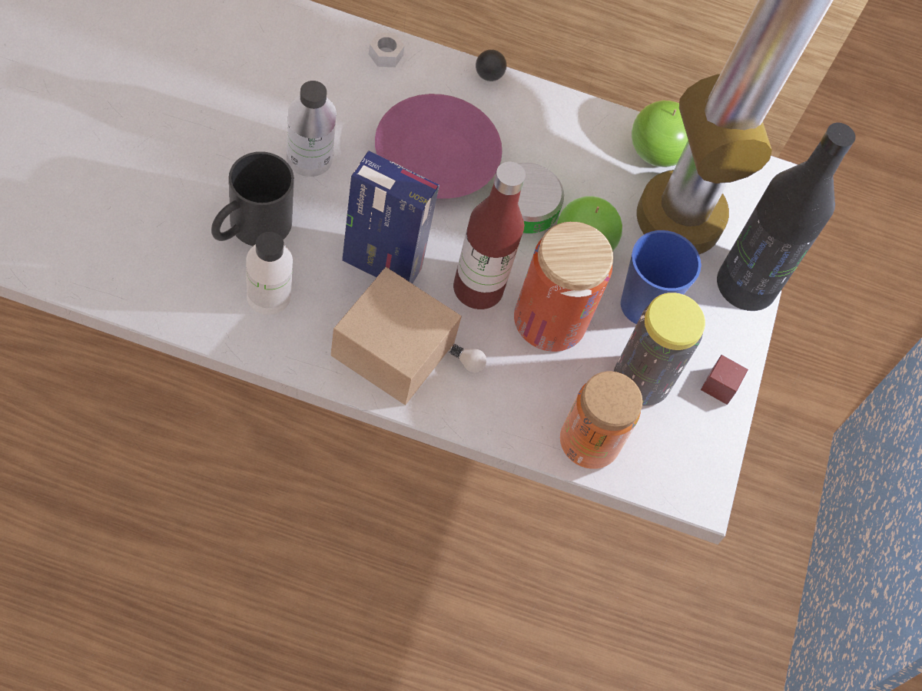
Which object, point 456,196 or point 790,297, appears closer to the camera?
point 456,196

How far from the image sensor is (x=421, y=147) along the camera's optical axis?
166.8 cm

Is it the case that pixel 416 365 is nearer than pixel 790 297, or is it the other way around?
pixel 416 365

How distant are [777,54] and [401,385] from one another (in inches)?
20.46

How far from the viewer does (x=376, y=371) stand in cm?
148.3

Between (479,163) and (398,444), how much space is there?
65.1 cm

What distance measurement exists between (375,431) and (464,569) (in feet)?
0.877

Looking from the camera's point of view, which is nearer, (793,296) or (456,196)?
(456,196)

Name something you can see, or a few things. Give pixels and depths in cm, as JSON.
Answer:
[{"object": "nut", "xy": [389, 43], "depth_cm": 173.1}, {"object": "box", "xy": [388, 218], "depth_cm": 146.4}]

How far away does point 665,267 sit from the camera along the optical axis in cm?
158.0

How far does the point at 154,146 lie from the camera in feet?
5.320

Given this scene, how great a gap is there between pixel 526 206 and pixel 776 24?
0.396 meters

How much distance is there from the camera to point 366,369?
1.493 m

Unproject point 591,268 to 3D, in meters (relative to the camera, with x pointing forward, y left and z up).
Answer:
(1.440, -0.138, 0.082)

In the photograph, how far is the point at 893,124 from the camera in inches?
103.54

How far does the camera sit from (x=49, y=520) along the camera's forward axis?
204.1 cm

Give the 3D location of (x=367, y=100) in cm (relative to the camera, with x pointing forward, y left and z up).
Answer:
(169.6, 11.7, 30.7)

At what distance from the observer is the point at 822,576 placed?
2.071 meters
